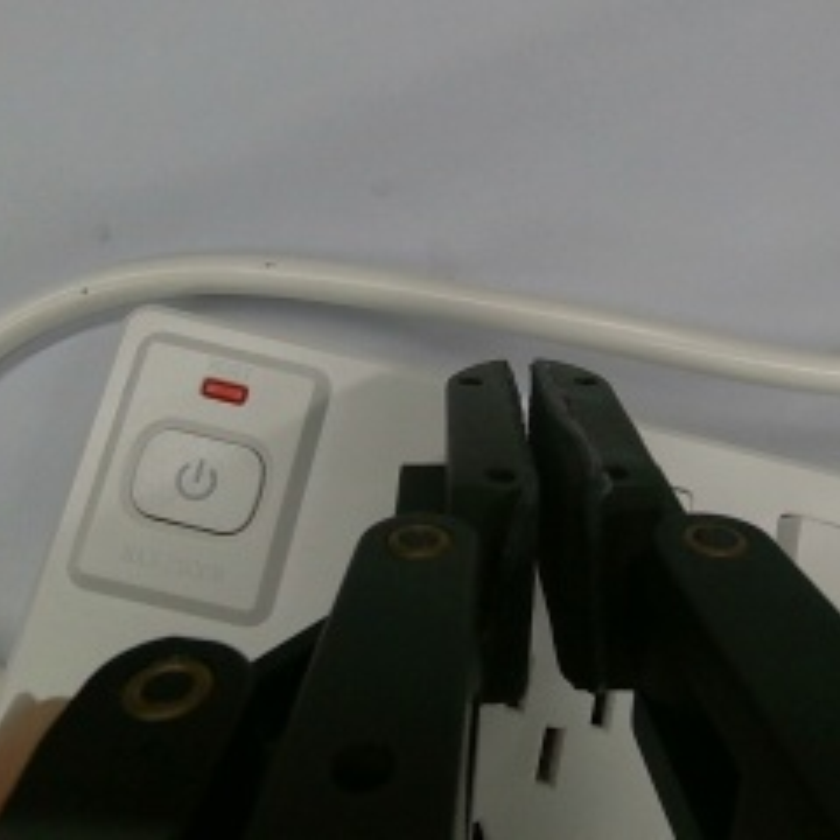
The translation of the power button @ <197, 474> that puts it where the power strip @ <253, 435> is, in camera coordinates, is 8 mm right, 6 mm up and 2 mm forward.
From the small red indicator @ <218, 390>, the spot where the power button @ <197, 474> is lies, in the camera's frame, 2 mm left, 12 mm down and 3 mm back.
